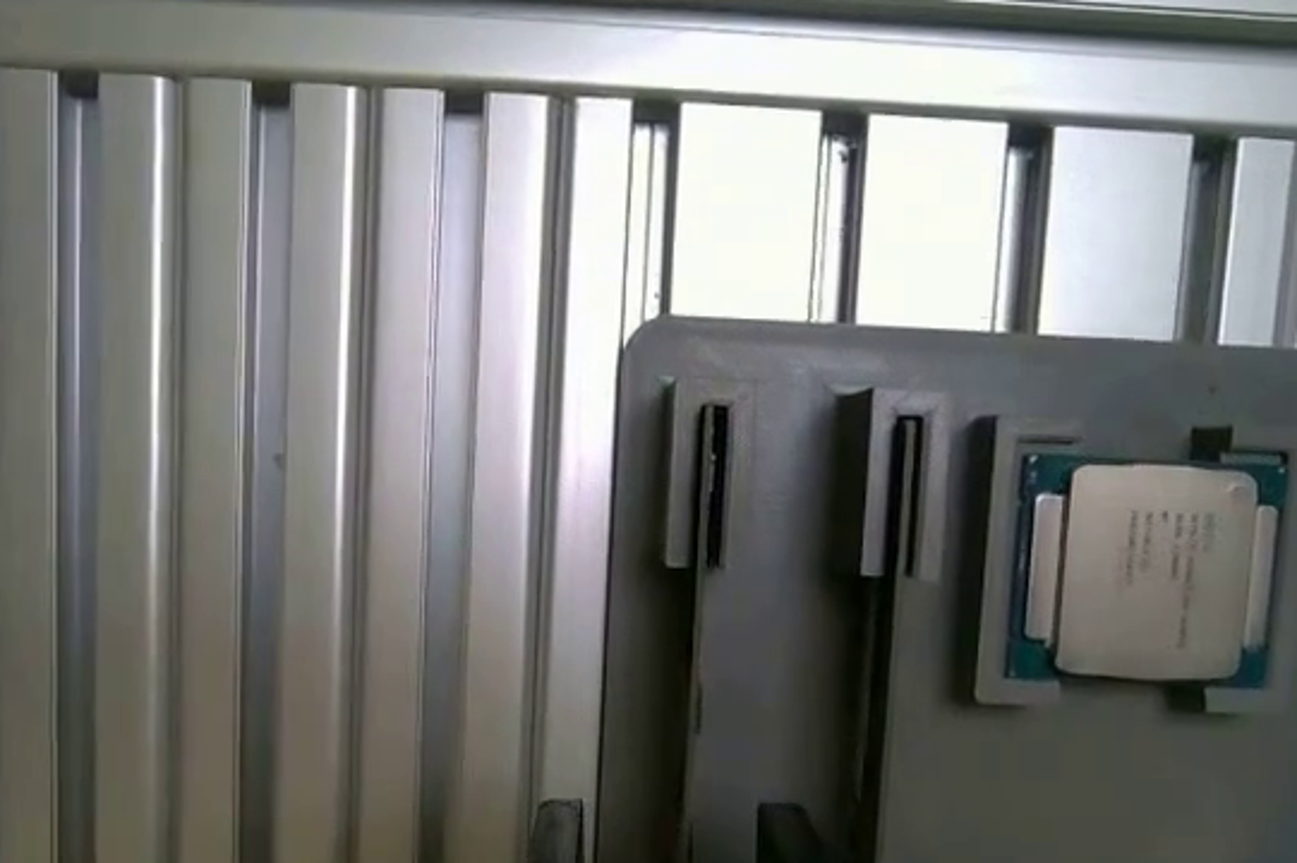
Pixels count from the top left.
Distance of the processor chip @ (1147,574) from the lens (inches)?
7.2 inches from the camera.
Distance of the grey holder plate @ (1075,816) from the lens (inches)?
7.9 inches from the camera.
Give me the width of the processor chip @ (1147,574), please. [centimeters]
About 3.9 centimeters.
